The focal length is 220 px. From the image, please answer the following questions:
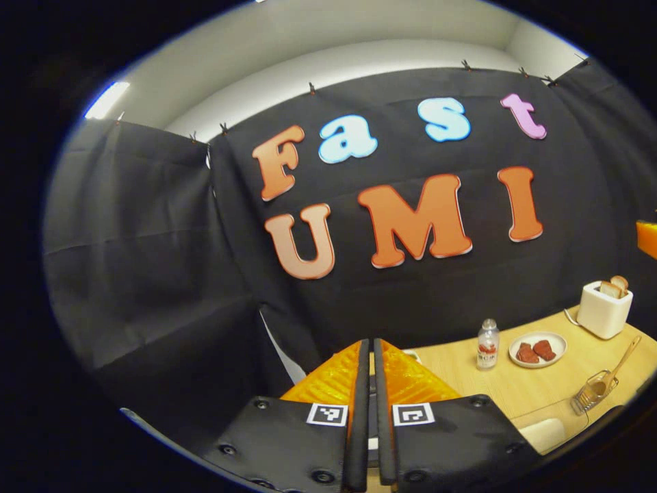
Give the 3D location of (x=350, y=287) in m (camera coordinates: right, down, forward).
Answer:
(0.079, 0.176, 0.818)

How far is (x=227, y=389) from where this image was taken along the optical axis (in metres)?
0.680

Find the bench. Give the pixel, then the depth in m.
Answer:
[517, 390], 0.275 m

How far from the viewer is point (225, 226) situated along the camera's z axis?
993 millimetres

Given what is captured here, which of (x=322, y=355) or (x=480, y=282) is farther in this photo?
(x=322, y=355)

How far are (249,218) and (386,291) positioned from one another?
71.3cm

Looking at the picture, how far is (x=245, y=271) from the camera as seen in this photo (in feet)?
3.336

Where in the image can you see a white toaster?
[604,308]

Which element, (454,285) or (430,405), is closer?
(430,405)

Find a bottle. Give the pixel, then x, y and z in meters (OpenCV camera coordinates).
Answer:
[488, 344], at (0.420, 0.308, 0.418)

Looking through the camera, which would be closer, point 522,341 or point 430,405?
point 430,405

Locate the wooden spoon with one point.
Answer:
(618,366)

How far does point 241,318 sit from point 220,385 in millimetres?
385

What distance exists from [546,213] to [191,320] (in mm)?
1391

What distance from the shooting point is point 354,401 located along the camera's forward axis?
7.0 cm

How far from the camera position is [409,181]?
0.665 m

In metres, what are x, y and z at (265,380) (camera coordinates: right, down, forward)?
(-0.364, 0.771, 0.905)

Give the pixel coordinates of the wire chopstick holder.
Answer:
[590, 394]

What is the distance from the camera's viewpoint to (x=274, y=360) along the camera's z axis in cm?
101.0

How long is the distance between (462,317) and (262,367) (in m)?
0.967

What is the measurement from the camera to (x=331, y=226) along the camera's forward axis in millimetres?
794

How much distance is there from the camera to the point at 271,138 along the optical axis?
85.5cm
